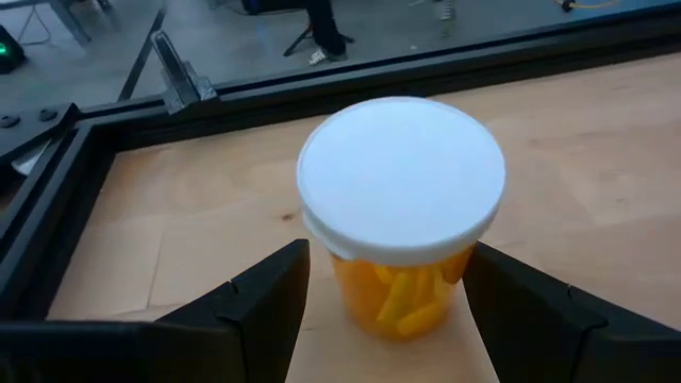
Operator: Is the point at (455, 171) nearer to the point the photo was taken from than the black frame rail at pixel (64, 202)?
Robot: yes
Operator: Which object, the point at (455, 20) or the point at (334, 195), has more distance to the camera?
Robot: The point at (455, 20) is the farther one.
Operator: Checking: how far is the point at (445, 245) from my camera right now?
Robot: 7.3 centimeters.
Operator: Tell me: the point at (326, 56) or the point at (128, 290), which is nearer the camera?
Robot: That's the point at (128, 290).
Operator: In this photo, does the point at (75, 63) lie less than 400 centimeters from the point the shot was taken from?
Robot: yes
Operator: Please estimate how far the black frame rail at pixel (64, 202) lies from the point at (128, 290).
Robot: It's about 5.8 centimeters.
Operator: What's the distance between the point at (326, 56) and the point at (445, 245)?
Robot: I'd say 210.7 centimeters.
